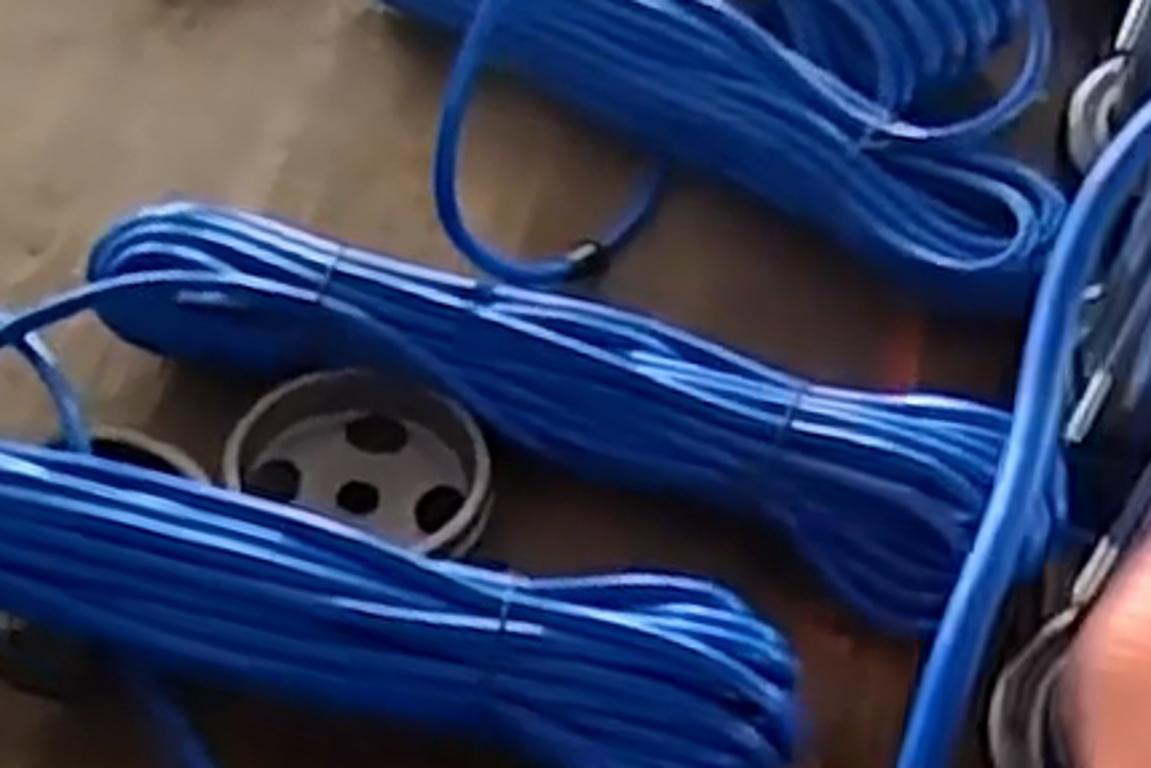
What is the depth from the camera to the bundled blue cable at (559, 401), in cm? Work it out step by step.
Opposite edges: (97, 238), (978, 532)
Real size across the view ≈ 32.3 cm
Apparent size = √((978 − 97)² + (532 − 238)²) = 929 px
Focal length ≈ 1760 px
Depth = focal length × real size ÷ apparent size = 1760 × 32.3 ÷ 929 = 61.2 cm
